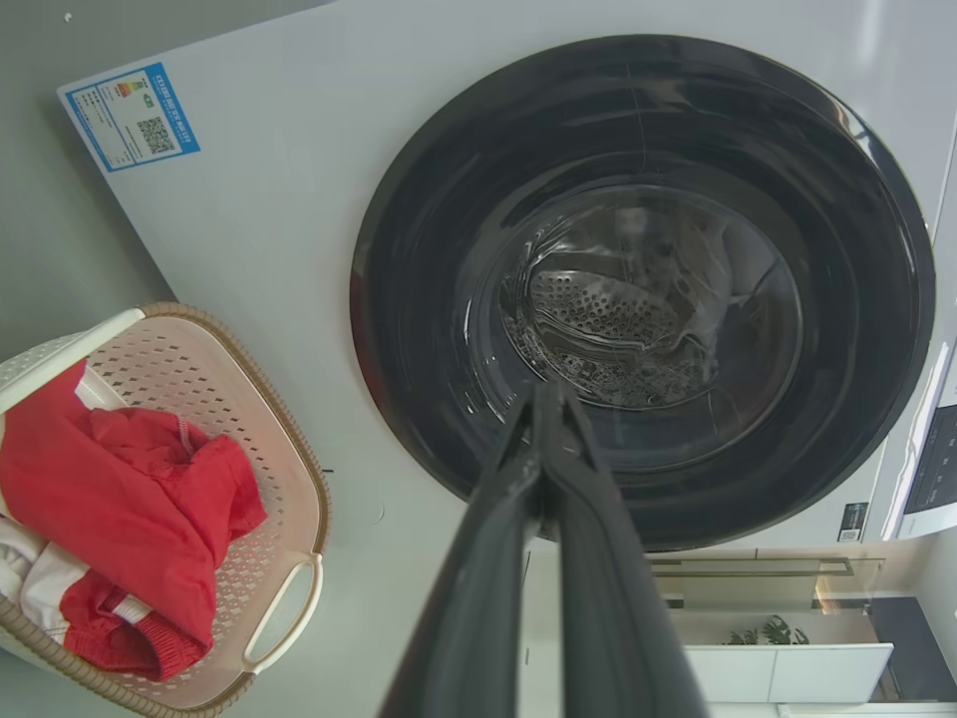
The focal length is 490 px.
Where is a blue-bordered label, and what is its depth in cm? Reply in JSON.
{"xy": [128, 108], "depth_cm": 38.2}
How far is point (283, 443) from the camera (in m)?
0.465
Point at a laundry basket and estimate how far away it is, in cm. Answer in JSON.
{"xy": [167, 362], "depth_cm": 40.7}
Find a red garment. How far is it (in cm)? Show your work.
Pixel: (133, 490)
Edges: (64, 614), (169, 414)
Size in the image = sqrt((169 - 64)^2 + (614 - 414)^2) = 226 px
True size ≈ 17.9 cm
Depth = focal length * true size / size in the image = 490 * 17.9 / 226 = 38.8 cm
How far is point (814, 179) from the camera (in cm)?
33.3
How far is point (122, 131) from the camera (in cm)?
39.3
